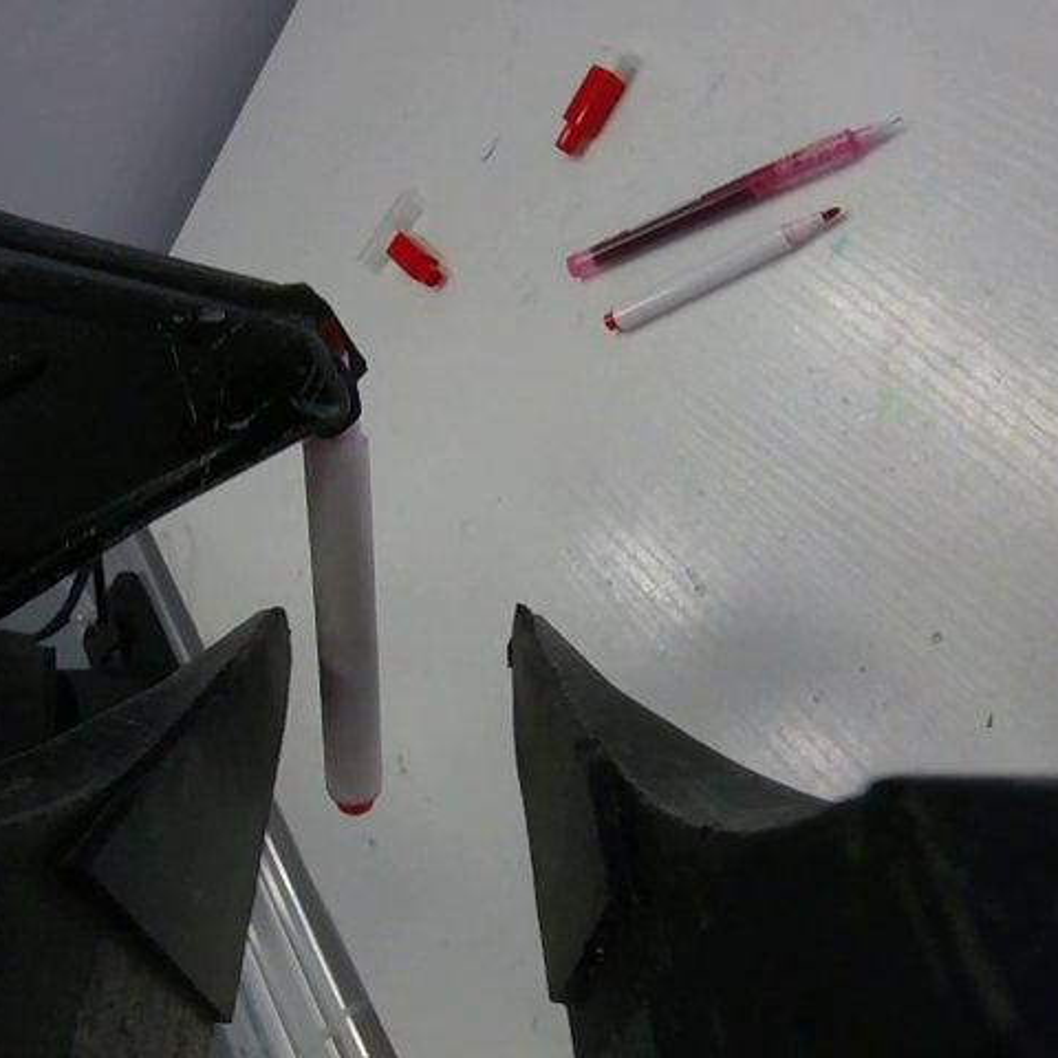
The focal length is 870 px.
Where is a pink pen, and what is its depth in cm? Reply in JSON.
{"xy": [834, 153], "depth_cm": 28.2}
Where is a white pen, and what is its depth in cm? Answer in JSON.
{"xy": [721, 270], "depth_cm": 30.6}
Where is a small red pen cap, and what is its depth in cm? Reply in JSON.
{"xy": [406, 252], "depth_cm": 41.3}
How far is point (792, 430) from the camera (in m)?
0.287
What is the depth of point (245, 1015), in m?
0.432
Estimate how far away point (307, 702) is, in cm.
44.0
